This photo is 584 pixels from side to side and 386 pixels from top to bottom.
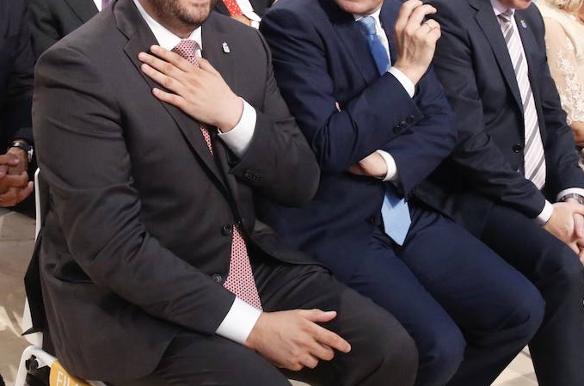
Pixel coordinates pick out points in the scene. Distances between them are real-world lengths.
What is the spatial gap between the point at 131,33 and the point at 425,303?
960 mm

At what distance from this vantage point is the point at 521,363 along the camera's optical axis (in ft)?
11.1

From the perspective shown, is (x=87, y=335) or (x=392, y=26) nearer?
(x=87, y=335)

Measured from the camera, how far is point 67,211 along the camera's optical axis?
77.8 inches

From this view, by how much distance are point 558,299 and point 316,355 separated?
35.3 inches

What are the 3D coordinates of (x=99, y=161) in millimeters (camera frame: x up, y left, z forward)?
(63, 381, 1950)

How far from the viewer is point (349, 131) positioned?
93.5 inches

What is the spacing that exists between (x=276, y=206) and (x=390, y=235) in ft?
1.04

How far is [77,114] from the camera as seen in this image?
195 cm

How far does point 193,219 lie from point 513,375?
1.60m

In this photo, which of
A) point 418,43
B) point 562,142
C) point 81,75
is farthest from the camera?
point 562,142

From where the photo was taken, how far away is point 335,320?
220 centimetres

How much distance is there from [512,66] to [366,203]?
2.17 ft

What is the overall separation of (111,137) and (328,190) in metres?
0.71

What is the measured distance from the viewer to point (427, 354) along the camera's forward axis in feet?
7.71

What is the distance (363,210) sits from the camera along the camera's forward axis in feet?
8.28

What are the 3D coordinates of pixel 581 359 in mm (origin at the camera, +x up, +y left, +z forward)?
(-433, -756, 2662)

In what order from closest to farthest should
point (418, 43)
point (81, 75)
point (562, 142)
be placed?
1. point (81, 75)
2. point (418, 43)
3. point (562, 142)

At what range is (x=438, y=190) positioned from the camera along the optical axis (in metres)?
2.83

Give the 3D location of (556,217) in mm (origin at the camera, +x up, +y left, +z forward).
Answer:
(-66, -750, 2854)

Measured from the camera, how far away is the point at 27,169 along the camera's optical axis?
9.48 ft

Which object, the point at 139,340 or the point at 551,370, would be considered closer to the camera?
the point at 139,340

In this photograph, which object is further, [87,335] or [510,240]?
[510,240]
